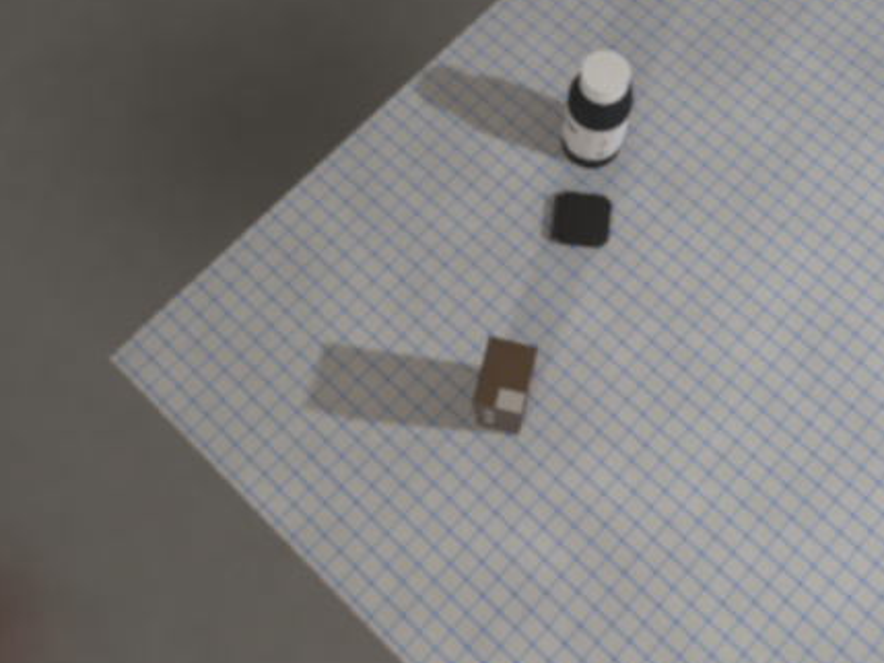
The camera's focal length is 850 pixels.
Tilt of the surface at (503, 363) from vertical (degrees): 90°
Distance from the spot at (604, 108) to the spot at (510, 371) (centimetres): 18cm
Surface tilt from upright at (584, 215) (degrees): 90°
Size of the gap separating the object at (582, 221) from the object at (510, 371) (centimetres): 10cm
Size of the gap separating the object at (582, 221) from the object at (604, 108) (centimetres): 2cm
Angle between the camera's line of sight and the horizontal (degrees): 75°
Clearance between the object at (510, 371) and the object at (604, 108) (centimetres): 16cm
